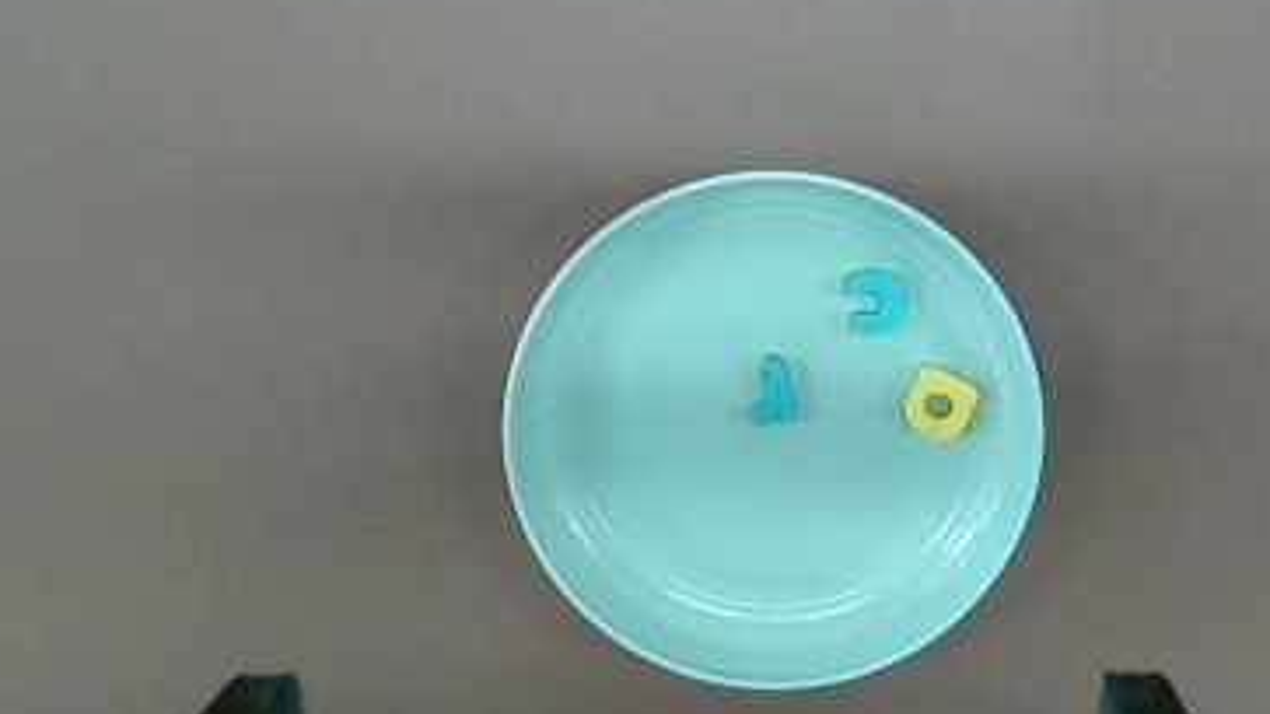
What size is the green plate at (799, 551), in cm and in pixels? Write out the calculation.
Physical span ≈ 19.5 cm
Edge pixels: (505, 430), (1040, 430)
Apparent span = 1040 - 505 = 535 px
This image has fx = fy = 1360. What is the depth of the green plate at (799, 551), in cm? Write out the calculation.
Distance = focal length · physical span / apparent span = 1360 · 19.5 / 535 = 49.6 cm
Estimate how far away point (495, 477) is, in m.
0.522
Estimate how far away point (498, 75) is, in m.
0.500
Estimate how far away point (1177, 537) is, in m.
0.527
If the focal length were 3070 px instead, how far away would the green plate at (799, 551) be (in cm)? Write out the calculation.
Distance = focal length · physical span / apparent span = 3070 · 19.5 / 535 = 111.9 cm
